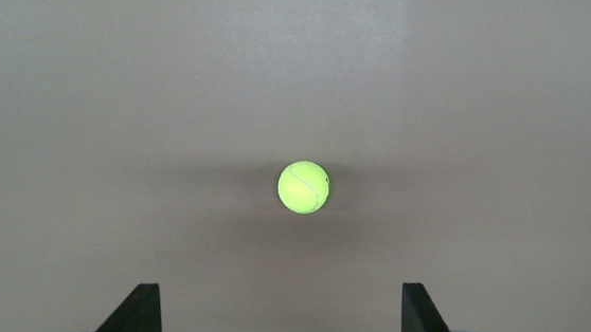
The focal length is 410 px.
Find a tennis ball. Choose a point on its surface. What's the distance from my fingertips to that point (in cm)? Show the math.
Where the fingertips would meet: pixel (282, 291), depth ≈ 16.4 cm
Tennis ball: pixel (305, 188), depth ≈ 45.9 cm
Forward = object depth - fingertip depth = 45.9 - 16.4 = 29.5 cm
Right of the fingertips ≈ 0.7 cm
Down from the fingertips ≈ -0.4 cm
Straight-line distance = sqrt(forward^2 + right^2 + down^2) = sqrt(29.5^2 + 0.7^2 + (-0.4)^2) = 29.5 cm
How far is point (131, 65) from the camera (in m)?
0.533
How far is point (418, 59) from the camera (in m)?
0.528
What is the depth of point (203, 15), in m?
0.521
